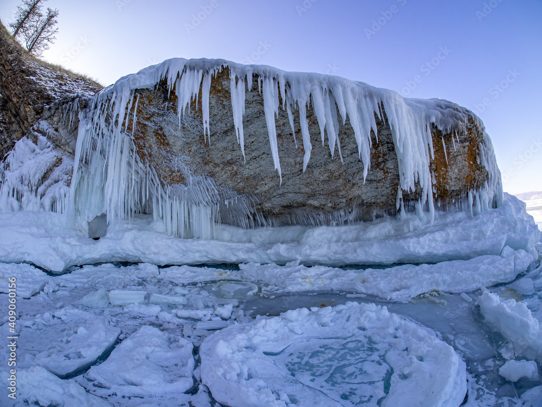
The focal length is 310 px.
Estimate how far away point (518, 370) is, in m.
2.030
